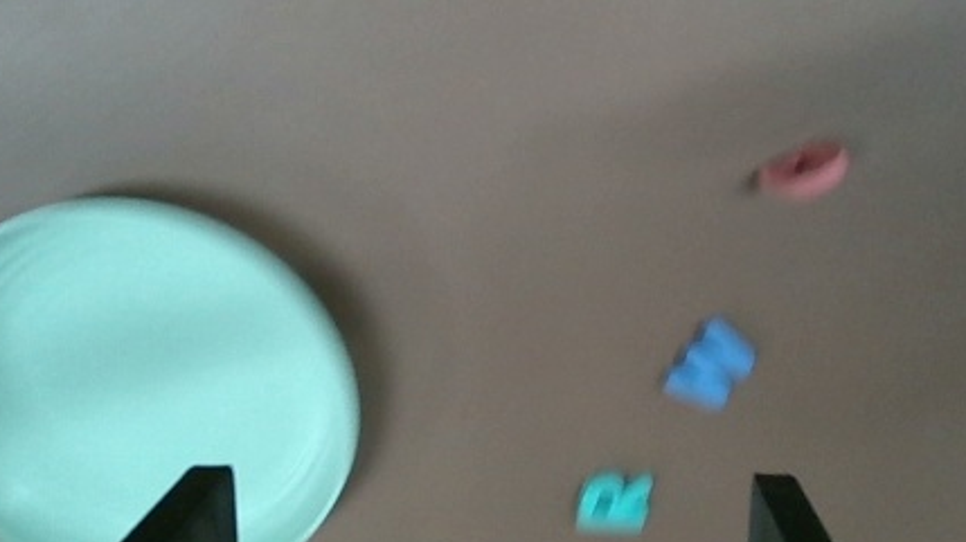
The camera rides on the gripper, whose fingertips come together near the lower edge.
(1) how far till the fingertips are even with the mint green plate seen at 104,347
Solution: About 23.3 centimetres, forward only.
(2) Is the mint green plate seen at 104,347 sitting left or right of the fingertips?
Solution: Left, as far as I can tell.
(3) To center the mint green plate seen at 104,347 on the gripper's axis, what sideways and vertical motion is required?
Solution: Shift 19.5 centimetres left and 3.2 centimetres down.
